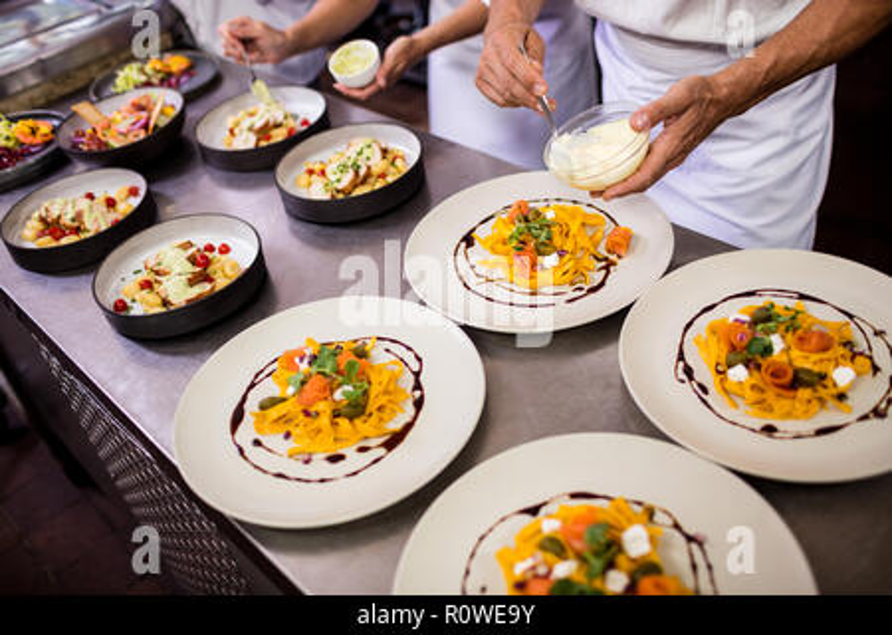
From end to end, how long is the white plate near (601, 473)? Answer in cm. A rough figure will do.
27 cm
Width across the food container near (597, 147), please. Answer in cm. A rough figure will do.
10 cm
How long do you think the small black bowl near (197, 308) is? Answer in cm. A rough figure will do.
18 cm
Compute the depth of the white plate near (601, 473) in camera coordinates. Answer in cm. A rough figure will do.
78 cm
